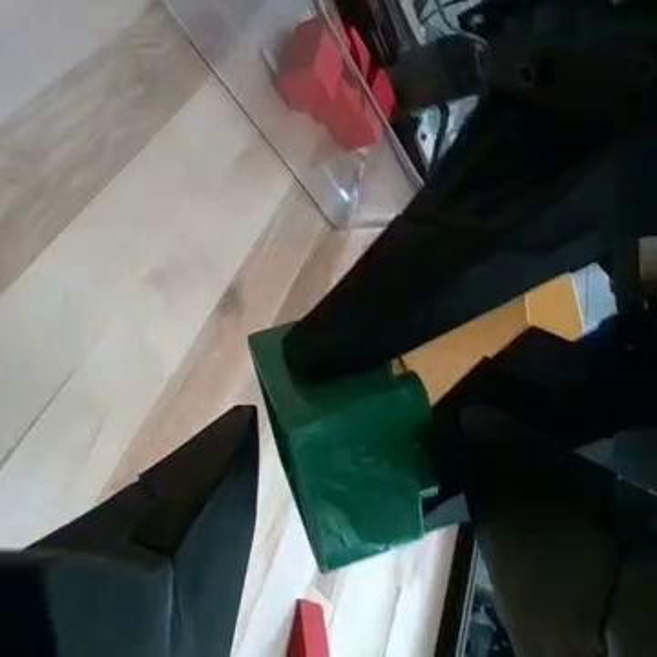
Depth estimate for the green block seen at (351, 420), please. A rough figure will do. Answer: 9 cm
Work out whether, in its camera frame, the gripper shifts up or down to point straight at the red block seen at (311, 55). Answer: up
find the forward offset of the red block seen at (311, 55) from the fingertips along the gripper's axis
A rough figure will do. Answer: 35 cm
